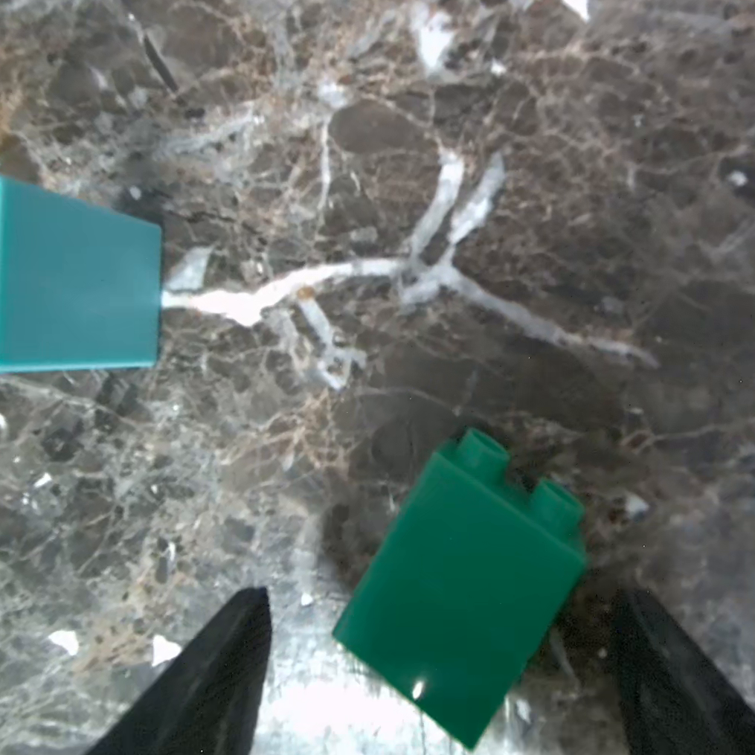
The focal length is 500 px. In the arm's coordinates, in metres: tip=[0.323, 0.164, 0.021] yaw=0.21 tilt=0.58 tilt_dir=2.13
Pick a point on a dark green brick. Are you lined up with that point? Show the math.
Dark green brick: at (465, 590)
Spot straight below the gripper: (438, 610)
Gap right in the picture ~ 0.006 m
Gap up in the picture ~ 0.006 m
Picture right, in the arm's axes = (cos(yaw), sin(yaw)) = (cos(0.21), sin(0.21)) = (0.978, 0.208)
Picture up, in the arm's axes = (-sin(yaw), cos(yaw)) = (-0.208, 0.978)
Move = gap right * picture right + gap up * picture up = 0.006 * (0.978, 0.208) + 0.006 * (-0.208, 0.978) = (0.005, 0.007) m
Target = tip + move = (0.323, 0.164) + (0.005, 0.007) = (0.328, 0.171) m
Length of the move = sqrt(0.005**2 + 0.007**2) = 0.009 m
Lined up (within 0.02 m)? 0.009 < 0.02, so yes
